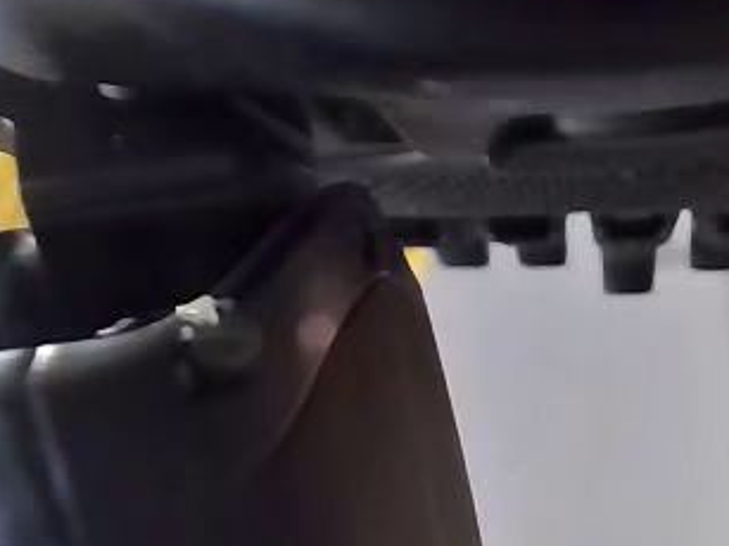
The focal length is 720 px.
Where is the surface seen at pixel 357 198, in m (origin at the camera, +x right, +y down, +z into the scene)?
(-0.001, -0.008, 0.078)

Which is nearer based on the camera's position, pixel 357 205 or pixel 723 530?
pixel 357 205

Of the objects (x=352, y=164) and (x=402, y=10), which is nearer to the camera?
(x=402, y=10)

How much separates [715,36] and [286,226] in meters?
0.04

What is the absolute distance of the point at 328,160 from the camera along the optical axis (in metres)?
0.08

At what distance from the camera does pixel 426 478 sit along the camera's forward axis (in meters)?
0.07

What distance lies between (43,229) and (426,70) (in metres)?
0.04

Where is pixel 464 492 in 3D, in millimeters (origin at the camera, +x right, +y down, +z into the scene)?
(12, 28, 88)

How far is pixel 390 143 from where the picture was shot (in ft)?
0.25

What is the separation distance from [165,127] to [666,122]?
48 mm

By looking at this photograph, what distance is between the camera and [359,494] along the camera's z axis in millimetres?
67

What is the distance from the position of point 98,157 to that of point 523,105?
0.04m

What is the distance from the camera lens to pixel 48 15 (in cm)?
6.9

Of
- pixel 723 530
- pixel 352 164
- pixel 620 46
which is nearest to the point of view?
pixel 620 46

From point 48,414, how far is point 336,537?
0.03 m

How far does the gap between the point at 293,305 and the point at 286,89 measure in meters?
0.02

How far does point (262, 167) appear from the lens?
72mm

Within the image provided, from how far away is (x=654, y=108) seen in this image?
0.211ft

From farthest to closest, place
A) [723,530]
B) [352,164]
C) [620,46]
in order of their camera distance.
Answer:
1. [723,530]
2. [352,164]
3. [620,46]

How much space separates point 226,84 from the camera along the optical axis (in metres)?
0.07

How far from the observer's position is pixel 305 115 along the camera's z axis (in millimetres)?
73

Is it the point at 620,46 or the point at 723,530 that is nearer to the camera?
the point at 620,46

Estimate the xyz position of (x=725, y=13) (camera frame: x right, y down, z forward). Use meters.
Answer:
(0.030, -0.022, 0.057)
